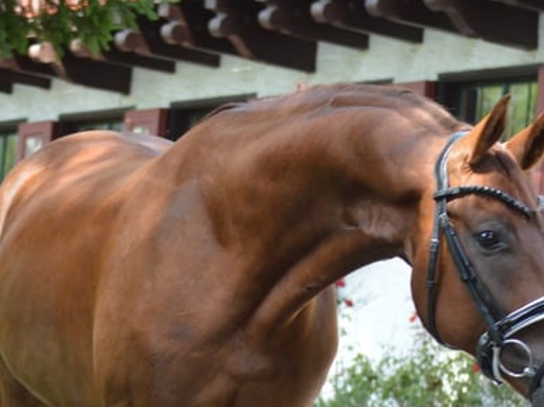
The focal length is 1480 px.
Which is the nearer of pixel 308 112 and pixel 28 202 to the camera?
pixel 308 112

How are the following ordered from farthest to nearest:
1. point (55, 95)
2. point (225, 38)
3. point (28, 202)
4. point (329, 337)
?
point (55, 95)
point (225, 38)
point (28, 202)
point (329, 337)

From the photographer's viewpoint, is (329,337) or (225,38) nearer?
(329,337)

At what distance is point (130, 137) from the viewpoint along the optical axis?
4929mm

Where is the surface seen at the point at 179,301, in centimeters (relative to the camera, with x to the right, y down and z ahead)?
(-21, 22, 331)

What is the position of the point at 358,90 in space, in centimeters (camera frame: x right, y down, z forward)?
(19, -25, 332)

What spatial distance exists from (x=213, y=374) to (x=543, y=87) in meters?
11.5

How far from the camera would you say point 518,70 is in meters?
14.8

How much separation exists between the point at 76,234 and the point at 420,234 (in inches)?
49.6

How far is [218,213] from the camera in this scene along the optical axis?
3.37 m

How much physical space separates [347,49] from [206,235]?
13115mm

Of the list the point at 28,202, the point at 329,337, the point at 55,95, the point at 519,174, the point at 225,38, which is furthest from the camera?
the point at 55,95

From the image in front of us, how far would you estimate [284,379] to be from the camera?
3.35m

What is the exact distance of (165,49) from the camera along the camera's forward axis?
57.3 feet

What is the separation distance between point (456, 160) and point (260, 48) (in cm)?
1364

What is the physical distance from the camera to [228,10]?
16.1 metres

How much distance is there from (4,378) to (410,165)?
2.05 m

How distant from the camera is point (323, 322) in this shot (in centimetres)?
354

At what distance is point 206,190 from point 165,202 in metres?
0.12

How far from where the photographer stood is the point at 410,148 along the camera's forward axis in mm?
3037

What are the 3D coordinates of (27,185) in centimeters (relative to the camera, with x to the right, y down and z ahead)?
(-81, -6, 492)

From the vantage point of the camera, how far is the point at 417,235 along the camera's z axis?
3.02 meters

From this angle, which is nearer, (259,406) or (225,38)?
(259,406)
